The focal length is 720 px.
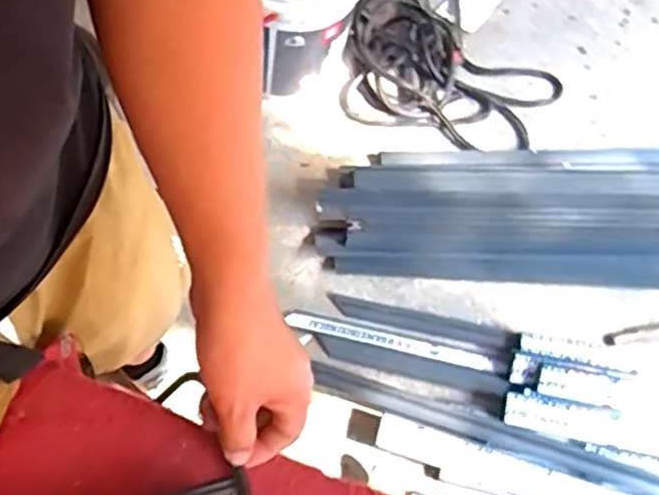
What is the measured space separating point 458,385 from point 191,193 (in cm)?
112.6

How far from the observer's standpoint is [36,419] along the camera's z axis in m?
0.551

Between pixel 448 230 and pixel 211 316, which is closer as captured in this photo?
pixel 211 316

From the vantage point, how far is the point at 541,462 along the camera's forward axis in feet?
4.599

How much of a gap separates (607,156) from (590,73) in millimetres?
261

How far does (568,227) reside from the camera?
5.268 ft

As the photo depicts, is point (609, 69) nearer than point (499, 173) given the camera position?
No

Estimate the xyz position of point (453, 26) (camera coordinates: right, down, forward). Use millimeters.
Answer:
(309, -554, 1806)

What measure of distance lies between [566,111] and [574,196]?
29.0 centimetres

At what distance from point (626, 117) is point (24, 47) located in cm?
176.9

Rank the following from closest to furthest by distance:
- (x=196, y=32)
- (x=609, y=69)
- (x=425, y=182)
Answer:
(x=196, y=32) < (x=425, y=182) < (x=609, y=69)

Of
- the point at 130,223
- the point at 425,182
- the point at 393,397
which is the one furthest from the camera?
the point at 425,182

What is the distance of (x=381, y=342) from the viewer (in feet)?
4.890

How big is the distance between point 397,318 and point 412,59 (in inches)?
25.40

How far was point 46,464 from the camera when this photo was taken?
53.8cm

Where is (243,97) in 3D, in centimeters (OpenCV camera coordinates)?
(-5.0, -8.8, 41.4)

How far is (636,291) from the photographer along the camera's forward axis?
5.311 feet

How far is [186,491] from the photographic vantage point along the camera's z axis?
1.781 feet

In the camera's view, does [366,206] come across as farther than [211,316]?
Yes

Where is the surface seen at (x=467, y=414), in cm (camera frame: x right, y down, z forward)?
(25.9, 31.5, 142.6)

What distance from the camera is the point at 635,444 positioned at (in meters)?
1.438

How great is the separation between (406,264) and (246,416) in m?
1.045

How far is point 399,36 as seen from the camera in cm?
176.1
